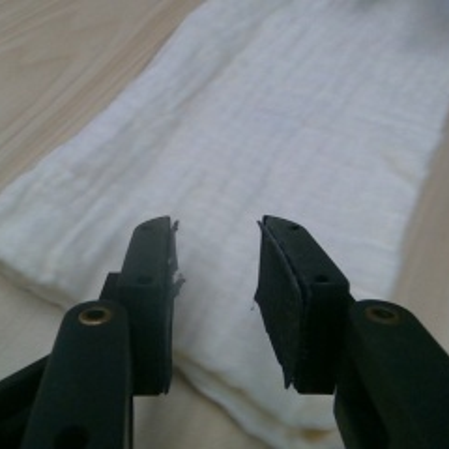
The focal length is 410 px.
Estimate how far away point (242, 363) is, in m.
0.133
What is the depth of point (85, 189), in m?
0.158
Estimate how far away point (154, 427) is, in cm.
11.9
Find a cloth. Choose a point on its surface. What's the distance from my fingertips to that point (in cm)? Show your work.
Where the fingertips would meet: pixel (214, 247), depth: about 11.2 cm
Cloth: pixel (277, 116), depth: about 19.6 cm
Forward = object depth - fingertip depth = 19.6 - 11.2 = 8.4 cm
Right of the fingertips: about 3.9 cm
Down from the fingertips: about -5.8 cm
Straight-line distance = sqrt(forward^2 + right^2 + down^2) = sqrt(8.4^2 + 3.9^2 + (-5.8)^2) = 10.9 cm
